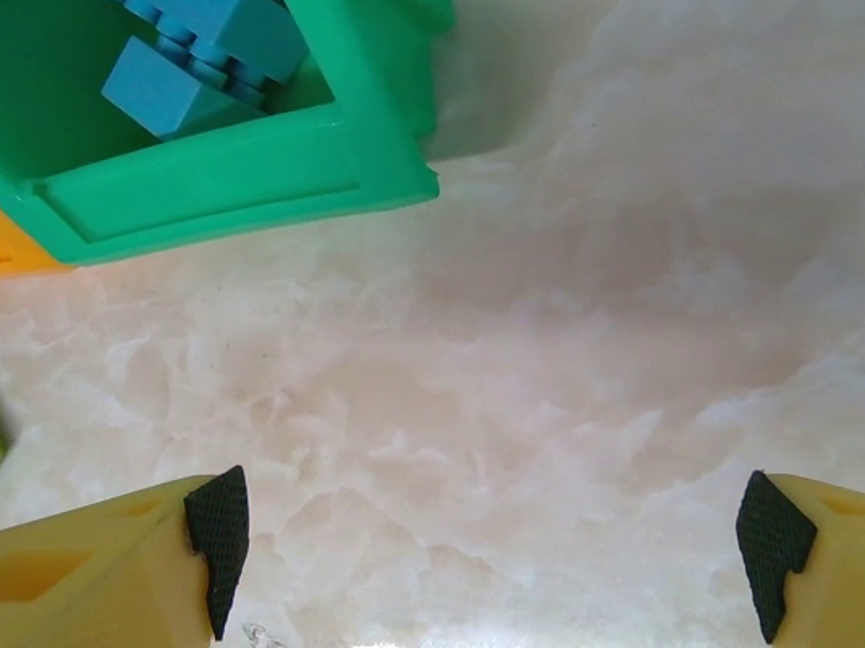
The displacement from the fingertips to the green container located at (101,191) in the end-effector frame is 10.0 cm left, 1.9 cm up and 8.8 cm forward.
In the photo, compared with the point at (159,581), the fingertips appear higher.
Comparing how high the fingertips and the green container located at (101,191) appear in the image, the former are lower.
